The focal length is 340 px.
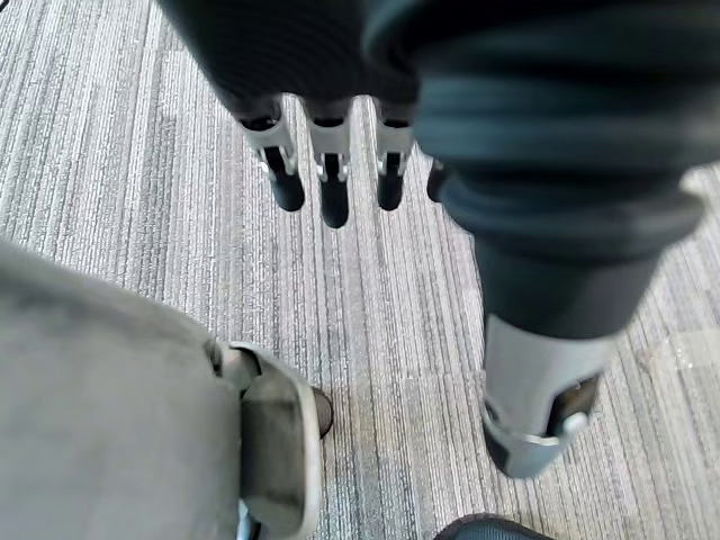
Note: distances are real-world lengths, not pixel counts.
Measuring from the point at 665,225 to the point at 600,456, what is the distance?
51.4cm

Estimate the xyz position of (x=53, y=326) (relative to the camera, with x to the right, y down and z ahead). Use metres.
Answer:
(-0.057, 0.009, 0.061)

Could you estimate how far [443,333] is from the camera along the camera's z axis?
0.43m

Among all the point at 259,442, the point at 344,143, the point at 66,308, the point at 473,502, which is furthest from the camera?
the point at 473,502

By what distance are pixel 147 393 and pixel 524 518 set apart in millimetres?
447

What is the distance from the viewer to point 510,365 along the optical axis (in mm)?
63

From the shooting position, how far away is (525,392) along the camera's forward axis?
0.207ft

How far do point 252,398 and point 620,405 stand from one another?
53.8 centimetres

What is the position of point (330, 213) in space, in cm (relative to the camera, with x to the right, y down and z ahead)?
(-2.1, -3.5, 17.9)

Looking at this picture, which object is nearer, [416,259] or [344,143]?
[344,143]

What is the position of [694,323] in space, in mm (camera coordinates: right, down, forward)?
(520, 70, 544)

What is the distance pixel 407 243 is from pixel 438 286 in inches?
2.76

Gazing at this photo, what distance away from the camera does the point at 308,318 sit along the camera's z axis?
39.2 cm

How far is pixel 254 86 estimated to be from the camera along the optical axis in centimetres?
7.5

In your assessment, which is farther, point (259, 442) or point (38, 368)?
point (259, 442)

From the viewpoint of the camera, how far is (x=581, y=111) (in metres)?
0.04

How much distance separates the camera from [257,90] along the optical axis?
0.252 feet

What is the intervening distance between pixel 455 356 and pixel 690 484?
1.223 feet

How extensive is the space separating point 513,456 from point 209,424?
0.07m

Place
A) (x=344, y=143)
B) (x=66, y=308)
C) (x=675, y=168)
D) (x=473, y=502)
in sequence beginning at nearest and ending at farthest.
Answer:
(x=675, y=168)
(x=66, y=308)
(x=344, y=143)
(x=473, y=502)

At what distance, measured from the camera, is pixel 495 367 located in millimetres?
67

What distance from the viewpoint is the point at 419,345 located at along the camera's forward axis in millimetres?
413

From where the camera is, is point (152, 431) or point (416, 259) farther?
point (416, 259)
